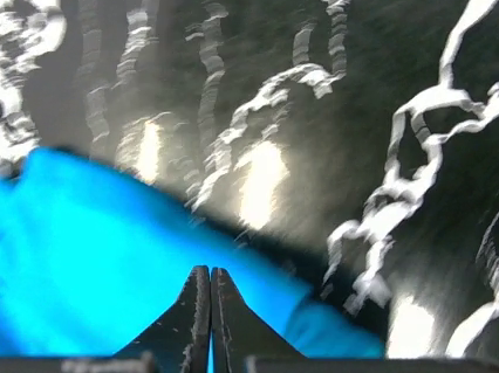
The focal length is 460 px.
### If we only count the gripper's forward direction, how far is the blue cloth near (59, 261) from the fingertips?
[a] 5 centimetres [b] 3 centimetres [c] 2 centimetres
[a] 5 centimetres

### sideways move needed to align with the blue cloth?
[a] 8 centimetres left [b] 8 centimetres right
[a] 8 centimetres left

